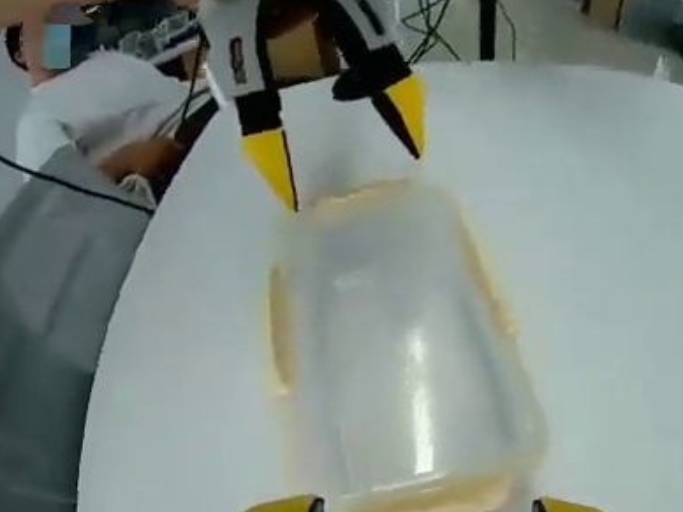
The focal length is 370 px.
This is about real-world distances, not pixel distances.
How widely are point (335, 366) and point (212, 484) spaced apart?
0.120 metres

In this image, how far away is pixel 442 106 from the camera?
0.440m

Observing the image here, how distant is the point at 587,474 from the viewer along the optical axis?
0.486 ft

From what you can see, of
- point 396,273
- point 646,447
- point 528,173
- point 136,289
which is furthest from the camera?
point 136,289

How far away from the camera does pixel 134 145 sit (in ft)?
2.522

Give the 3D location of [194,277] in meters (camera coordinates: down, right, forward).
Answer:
(0.015, -0.142, 0.337)

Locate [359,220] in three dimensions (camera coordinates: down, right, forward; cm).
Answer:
(-3.1, 1.6, 32.5)

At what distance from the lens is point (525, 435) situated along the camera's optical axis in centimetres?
17.6

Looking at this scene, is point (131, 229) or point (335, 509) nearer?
point (335, 509)

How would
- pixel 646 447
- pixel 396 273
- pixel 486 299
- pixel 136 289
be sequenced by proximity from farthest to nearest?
1. pixel 136 289
2. pixel 396 273
3. pixel 486 299
4. pixel 646 447

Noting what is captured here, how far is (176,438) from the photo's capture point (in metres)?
0.233

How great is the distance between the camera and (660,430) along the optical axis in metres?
0.146

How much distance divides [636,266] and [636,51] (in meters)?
3.799

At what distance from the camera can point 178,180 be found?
48.3 centimetres

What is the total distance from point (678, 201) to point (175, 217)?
56.0 centimetres

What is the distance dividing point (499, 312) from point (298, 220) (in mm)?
199

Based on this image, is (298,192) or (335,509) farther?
(298,192)

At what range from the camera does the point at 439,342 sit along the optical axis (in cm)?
23.1

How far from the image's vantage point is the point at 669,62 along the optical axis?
2180mm

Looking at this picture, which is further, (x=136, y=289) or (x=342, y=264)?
(x=136, y=289)

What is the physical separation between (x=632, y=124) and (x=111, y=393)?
66.9 cm

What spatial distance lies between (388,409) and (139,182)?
799mm

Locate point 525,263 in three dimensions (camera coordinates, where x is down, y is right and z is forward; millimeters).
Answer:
(2, 137, 255)
